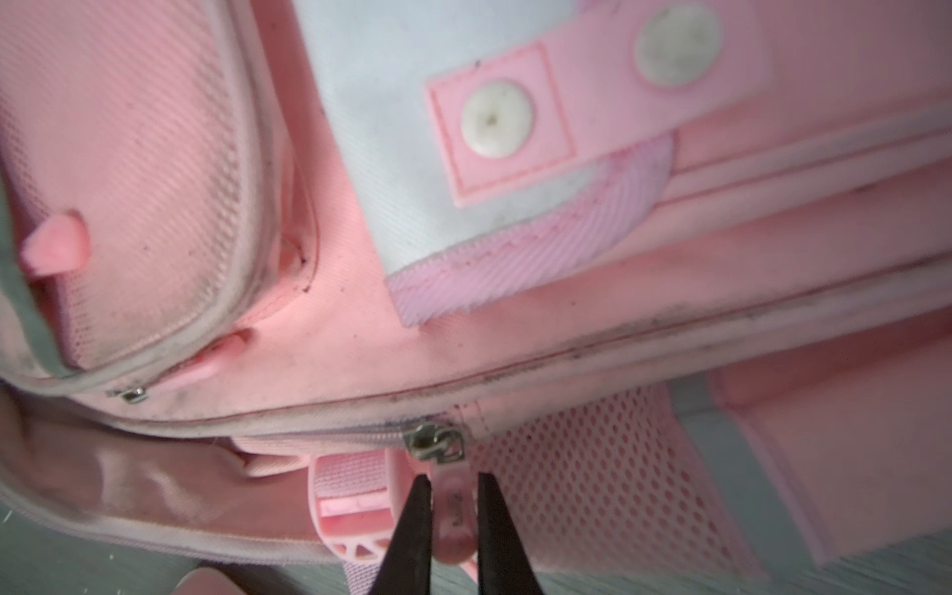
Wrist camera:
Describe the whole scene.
A close-up view shows a pink fabric bag with several zippers, a mesh side section, a plastic buckle and a strap with round white snaps. Some of the fabric and piping has dark smudges. Dark gripper fingers reach in from the bottom edge around a pink zipper pull.
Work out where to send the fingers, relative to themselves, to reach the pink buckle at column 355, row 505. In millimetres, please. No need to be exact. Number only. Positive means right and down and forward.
(-28, +5, -1)
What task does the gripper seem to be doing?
It seems to be gripping a zipper pull to open or close the bag.
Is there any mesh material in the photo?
Yes, there is mesh material in view.
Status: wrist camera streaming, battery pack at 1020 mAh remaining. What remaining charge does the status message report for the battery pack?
The battery pack has 1020 mAh remaining.
